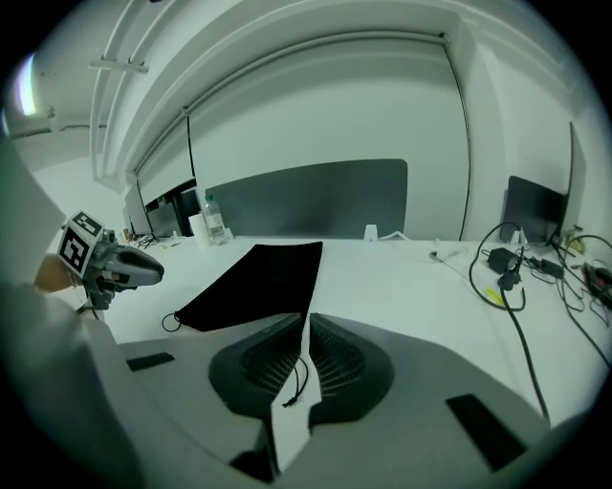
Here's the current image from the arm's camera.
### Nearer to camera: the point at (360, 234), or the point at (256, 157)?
point at (360, 234)

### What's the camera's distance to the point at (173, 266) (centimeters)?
43.7

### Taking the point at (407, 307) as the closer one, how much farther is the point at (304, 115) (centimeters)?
36.6

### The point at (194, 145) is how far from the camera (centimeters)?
82.9

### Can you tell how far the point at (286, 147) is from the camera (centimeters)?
65.9

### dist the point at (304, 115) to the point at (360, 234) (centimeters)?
63.1

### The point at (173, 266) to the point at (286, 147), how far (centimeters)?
74.5

